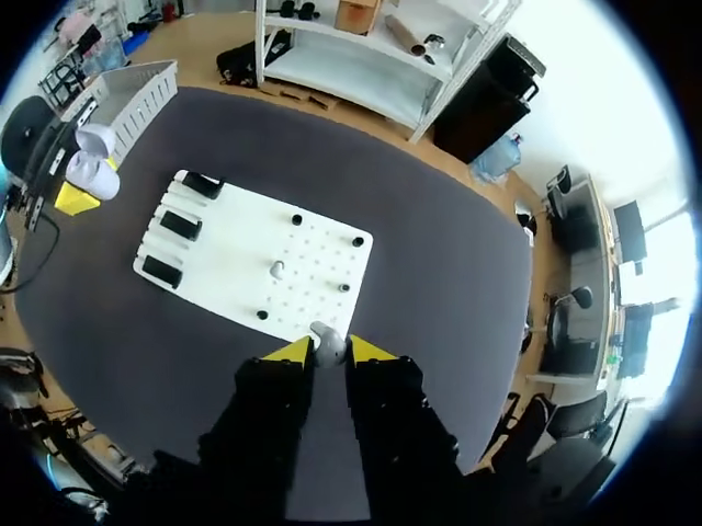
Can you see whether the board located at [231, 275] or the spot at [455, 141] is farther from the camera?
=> the spot at [455, 141]
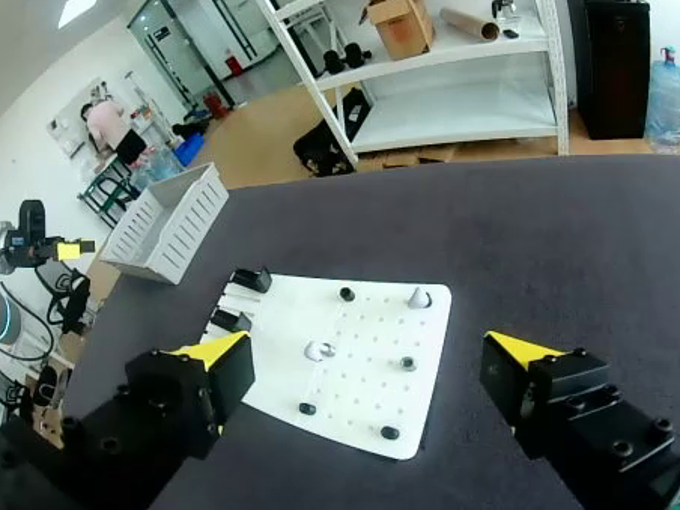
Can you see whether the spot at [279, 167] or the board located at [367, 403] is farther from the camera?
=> the spot at [279, 167]
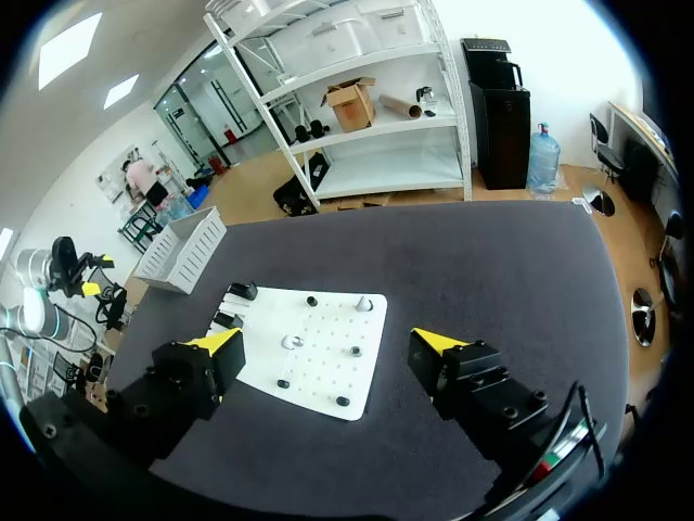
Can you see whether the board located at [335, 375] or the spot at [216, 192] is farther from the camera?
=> the spot at [216, 192]
